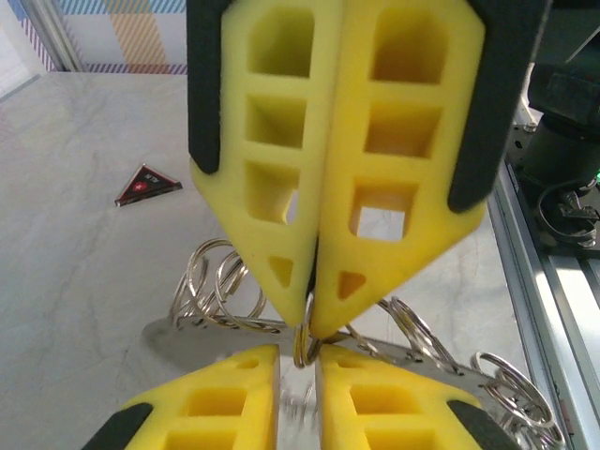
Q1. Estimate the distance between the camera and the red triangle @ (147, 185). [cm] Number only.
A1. 39.7

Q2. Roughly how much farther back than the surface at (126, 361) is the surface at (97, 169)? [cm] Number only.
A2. 17.5

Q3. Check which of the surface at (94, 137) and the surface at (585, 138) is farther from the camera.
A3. surface at (94, 137)

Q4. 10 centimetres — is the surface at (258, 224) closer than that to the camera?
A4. Yes

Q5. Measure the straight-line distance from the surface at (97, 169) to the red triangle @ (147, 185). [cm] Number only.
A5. 9.1

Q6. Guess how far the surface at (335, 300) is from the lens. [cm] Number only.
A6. 7.0

